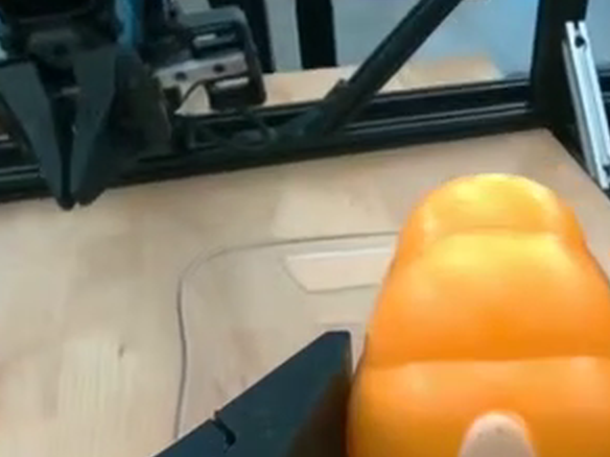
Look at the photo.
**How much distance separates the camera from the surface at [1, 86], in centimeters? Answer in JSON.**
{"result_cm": 35.3}

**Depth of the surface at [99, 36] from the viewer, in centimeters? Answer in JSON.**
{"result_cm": 36.1}

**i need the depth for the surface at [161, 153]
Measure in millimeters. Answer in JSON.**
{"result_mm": 609}

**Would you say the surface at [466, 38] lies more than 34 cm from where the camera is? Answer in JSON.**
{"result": true}

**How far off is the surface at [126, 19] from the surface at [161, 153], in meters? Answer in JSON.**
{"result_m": 0.242}

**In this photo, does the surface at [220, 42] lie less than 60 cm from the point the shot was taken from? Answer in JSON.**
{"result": true}

